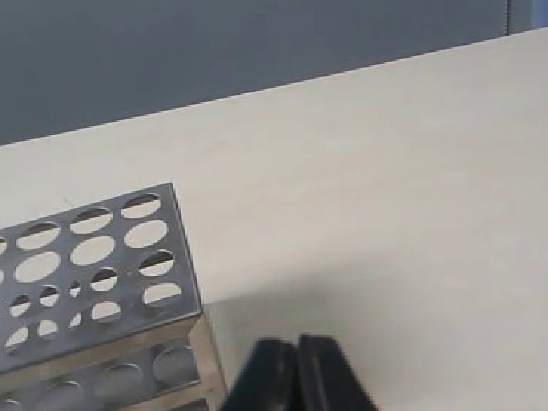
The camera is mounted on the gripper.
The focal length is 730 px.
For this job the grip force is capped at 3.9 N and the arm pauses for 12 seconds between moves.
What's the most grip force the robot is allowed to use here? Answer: The grip force is capped at 3.9 N.
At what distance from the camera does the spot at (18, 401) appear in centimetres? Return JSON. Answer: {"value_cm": 32.3}
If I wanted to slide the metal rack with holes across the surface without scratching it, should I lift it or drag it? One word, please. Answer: Lift
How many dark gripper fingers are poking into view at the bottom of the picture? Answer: Two dark gripper fingers are in view.
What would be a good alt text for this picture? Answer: A shiny metal holder full of round holes sits on a pale tabletop, with a robot gripper reaching in from below.
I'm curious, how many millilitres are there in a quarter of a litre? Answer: There are 250 millilitres in a quarter of a litre.
